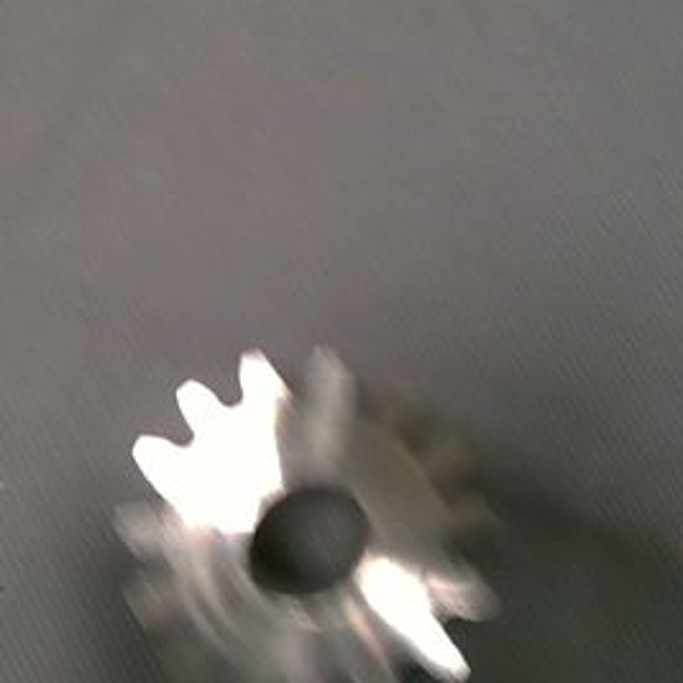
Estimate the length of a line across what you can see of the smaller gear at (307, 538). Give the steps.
True size ≈ 5.0 cm
Edges: (184, 415), (450, 681)
Apparent size = √((450 − 184)² + (681 − 415)²) = 376 px
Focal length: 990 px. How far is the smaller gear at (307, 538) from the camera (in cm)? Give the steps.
Distance from the camera = focal length × true size / apparent size = 990 × 5.0 / 376 = 13.2 cm
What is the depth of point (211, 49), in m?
0.140
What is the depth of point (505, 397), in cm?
13.4
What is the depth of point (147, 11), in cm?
14.0
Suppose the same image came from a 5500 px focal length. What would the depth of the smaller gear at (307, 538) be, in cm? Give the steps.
Distance from the camera = focal length × true size / apparent size = 5500 × 5.0 / 376 = 73.1 cm
